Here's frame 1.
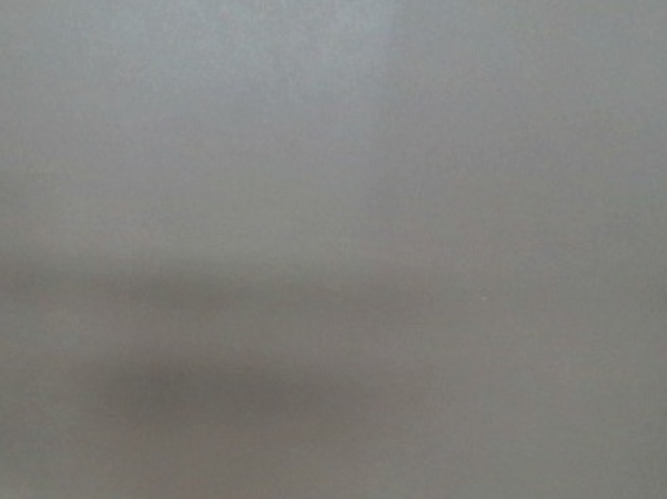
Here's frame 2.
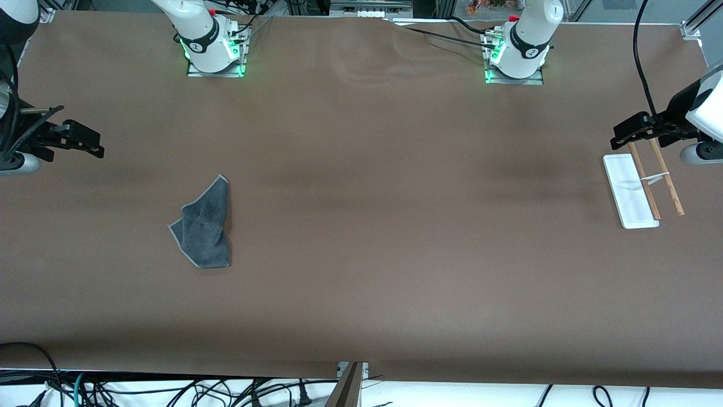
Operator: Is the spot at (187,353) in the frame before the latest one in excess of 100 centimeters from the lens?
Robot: no
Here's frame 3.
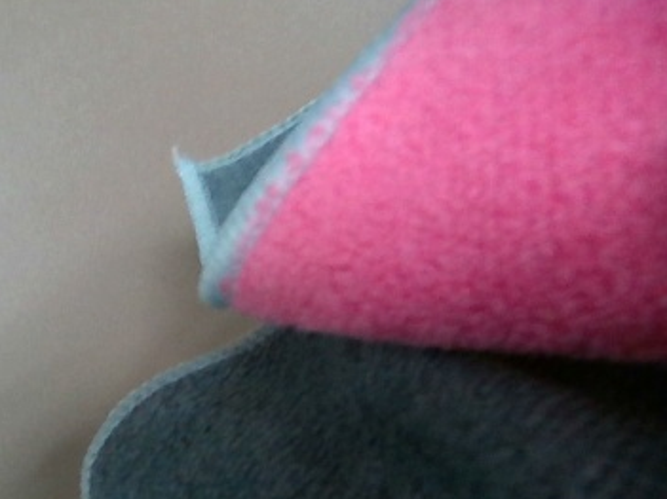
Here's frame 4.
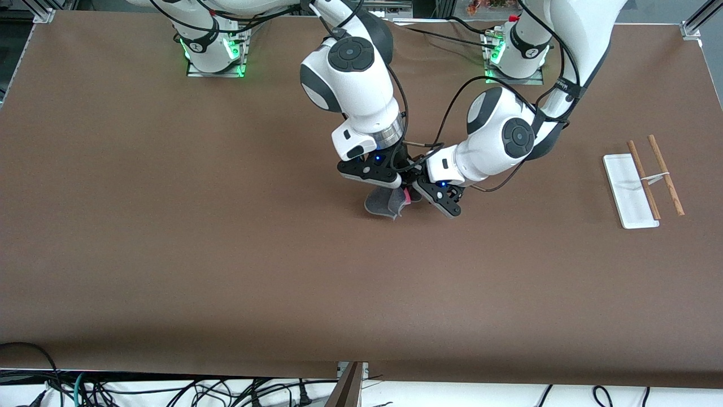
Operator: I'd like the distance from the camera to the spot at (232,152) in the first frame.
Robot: 55.6 centimeters
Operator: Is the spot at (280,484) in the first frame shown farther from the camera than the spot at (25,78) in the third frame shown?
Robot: yes
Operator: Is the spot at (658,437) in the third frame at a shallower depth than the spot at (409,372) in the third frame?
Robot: yes
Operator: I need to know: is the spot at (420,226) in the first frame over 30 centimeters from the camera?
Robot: yes
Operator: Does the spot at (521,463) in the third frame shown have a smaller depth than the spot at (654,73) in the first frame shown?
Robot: yes
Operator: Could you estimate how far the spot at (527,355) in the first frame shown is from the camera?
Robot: 61.6 centimeters
